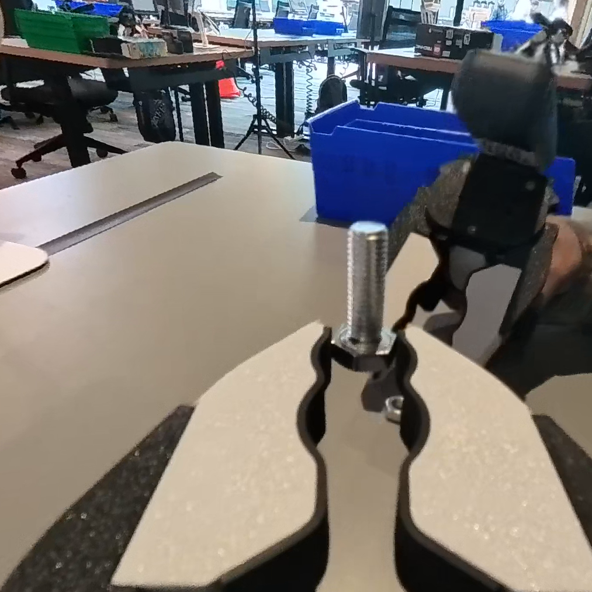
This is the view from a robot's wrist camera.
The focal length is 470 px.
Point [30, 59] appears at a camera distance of 245.2 cm.
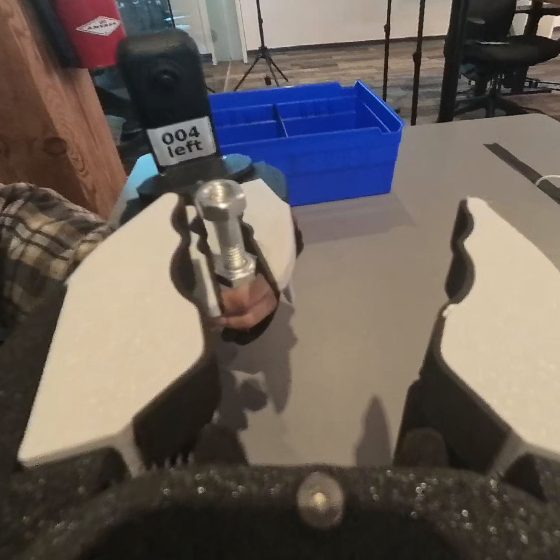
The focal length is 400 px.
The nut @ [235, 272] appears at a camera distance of 16.9 cm.
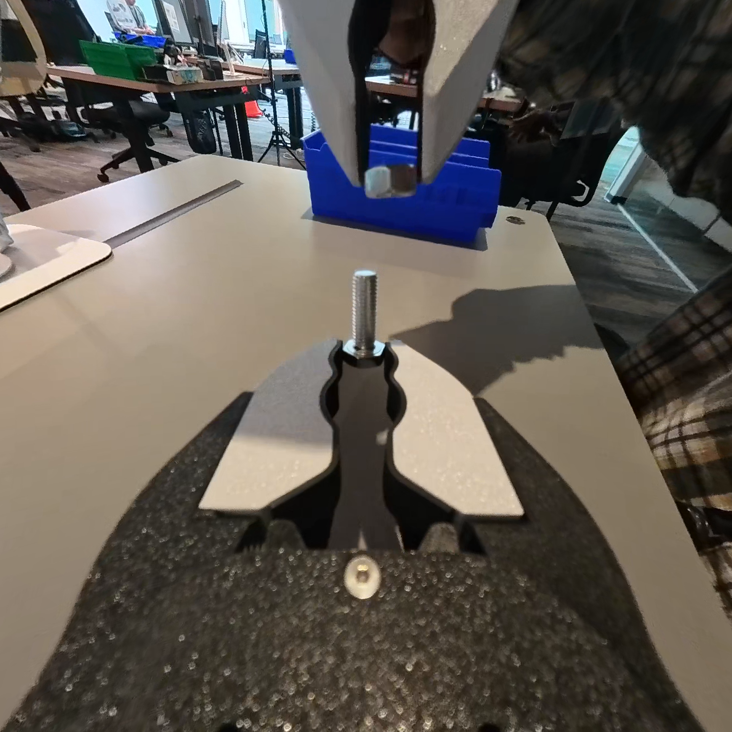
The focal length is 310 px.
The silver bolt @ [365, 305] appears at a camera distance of 11.5 cm.
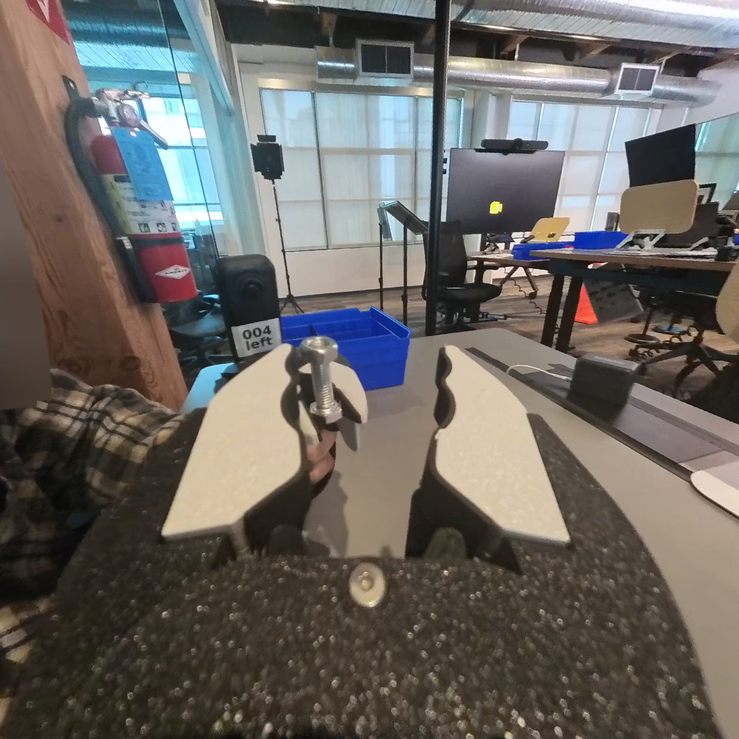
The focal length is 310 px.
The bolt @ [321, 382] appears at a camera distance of 15.5 cm.
